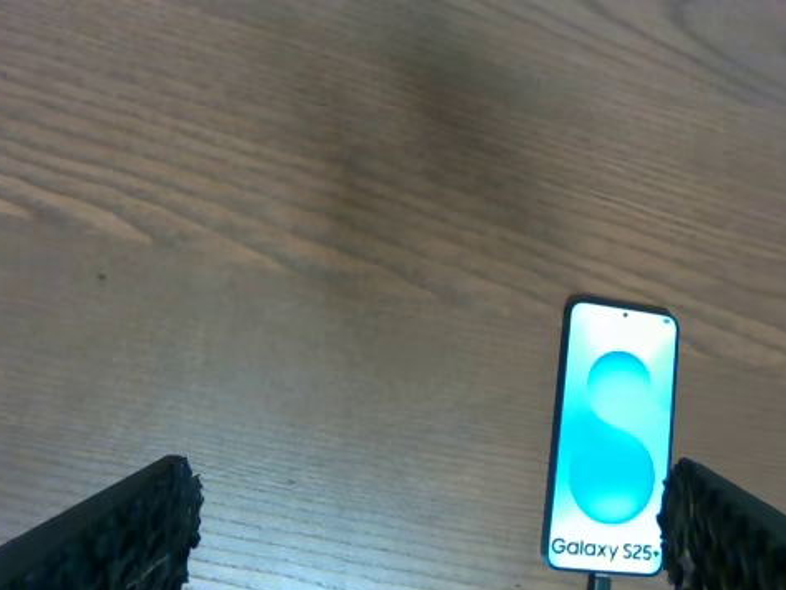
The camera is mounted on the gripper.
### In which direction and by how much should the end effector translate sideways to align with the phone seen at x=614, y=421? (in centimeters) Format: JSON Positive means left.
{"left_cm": -10.8}

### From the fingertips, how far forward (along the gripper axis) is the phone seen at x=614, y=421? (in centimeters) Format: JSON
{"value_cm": 18.7}

